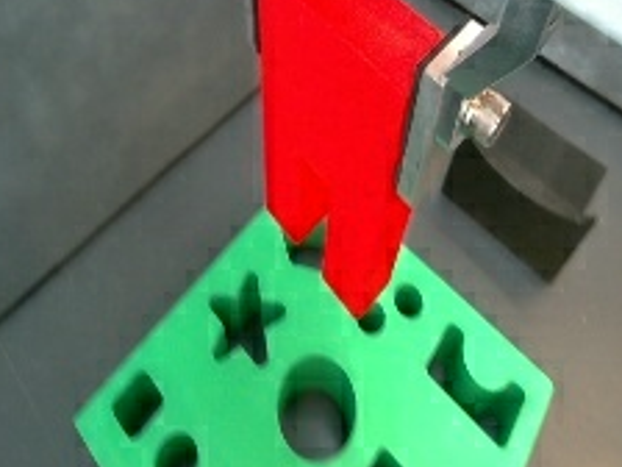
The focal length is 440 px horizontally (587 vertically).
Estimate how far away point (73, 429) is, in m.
0.319
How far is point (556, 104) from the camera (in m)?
0.516
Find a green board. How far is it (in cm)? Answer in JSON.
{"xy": [440, 418], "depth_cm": 28.7}
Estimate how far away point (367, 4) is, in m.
0.132
